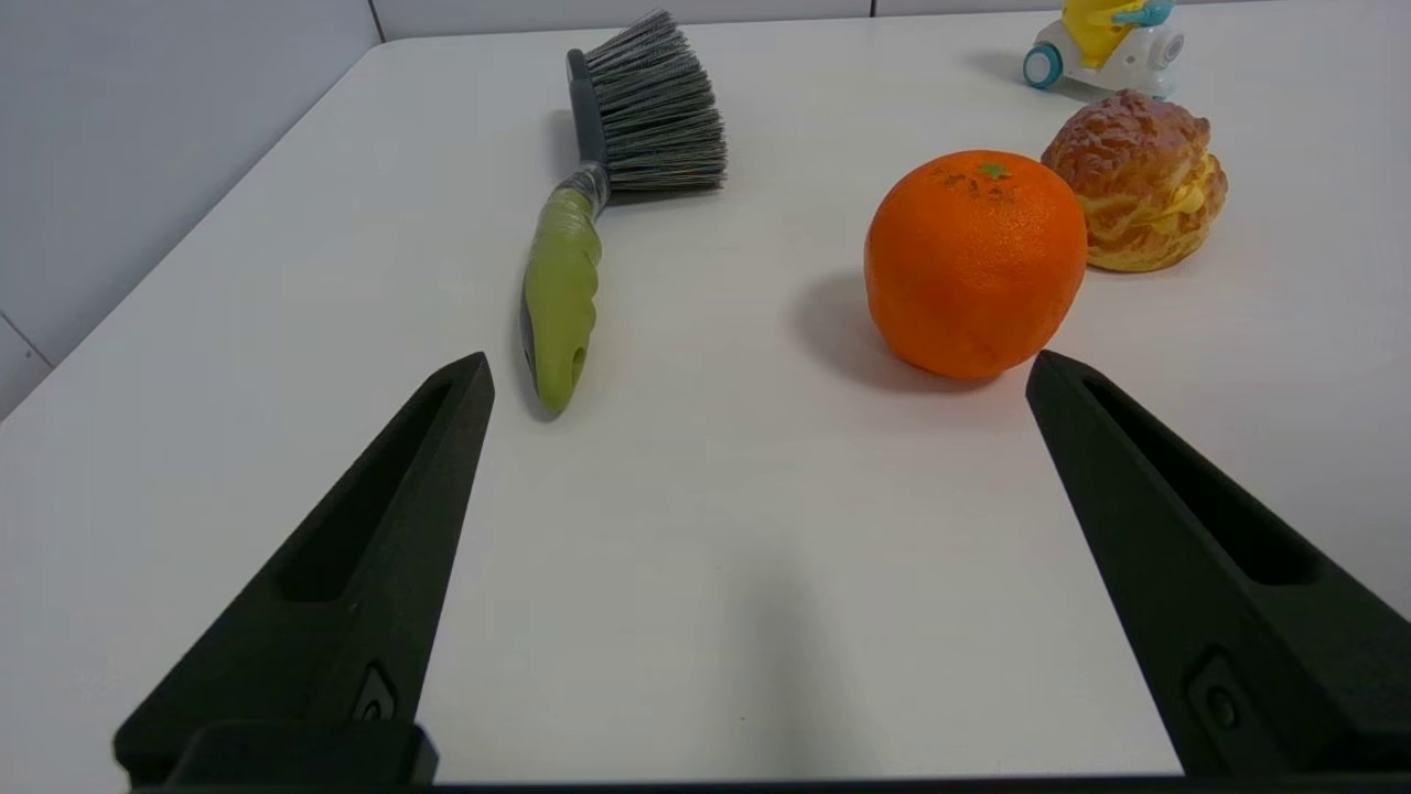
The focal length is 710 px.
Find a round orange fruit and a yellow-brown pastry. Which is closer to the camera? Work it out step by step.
Round orange fruit: pixel (977, 235), depth ≈ 21.6 cm
Yellow-brown pastry: pixel (1129, 156), depth ≈ 28.4 cm
Depths: 21.6 < 28.4
Answer: round orange fruit
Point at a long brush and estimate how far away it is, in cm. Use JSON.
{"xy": [648, 125], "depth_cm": 36.9}
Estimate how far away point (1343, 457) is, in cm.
23.0
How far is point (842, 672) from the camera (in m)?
0.186
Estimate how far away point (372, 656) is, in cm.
7.4
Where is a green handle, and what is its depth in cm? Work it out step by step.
Position in the image: (566, 251)
Endpoints: (522, 296), (592, 301)
Span in pixels = √((592 − 522)² + (301 − 296)²) = 70 px
Real span ≈ 2.6 cm
Depth = focal length × real span ÷ span in pixels = 710 × 2.6 ÷ 70 = 26.4 cm
